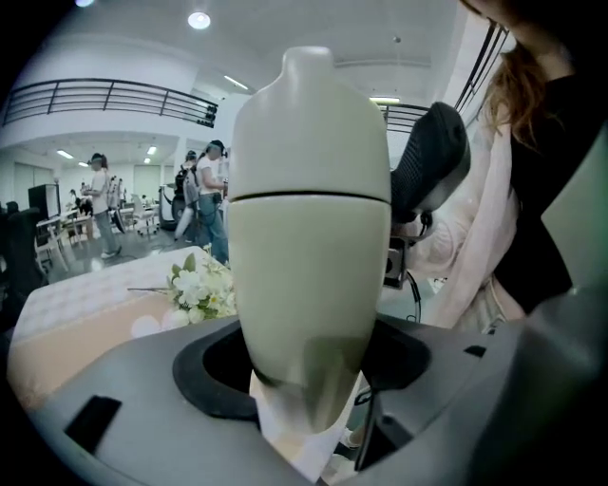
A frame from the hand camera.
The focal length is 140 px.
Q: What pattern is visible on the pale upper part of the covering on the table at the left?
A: A checked pattern
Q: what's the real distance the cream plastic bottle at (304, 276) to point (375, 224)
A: 6.5 centimeters
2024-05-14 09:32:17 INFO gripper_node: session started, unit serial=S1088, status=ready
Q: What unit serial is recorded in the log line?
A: S1088
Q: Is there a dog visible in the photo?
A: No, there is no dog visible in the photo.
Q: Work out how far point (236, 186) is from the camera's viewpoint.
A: 10.4 centimeters
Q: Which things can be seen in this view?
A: The view includes a pale bottle-like container, flowers, a table, several people, railings, ceiling lights and parts of a grey and black gripper.
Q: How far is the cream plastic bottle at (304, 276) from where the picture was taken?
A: 9.2 centimeters
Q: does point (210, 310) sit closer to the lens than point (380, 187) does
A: No
